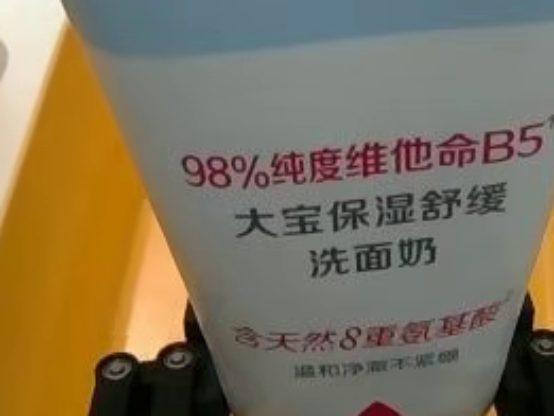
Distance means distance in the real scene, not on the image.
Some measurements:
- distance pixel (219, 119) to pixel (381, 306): 0.042 meters.
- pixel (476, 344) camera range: 0.128 meters.
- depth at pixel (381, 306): 0.116 meters.
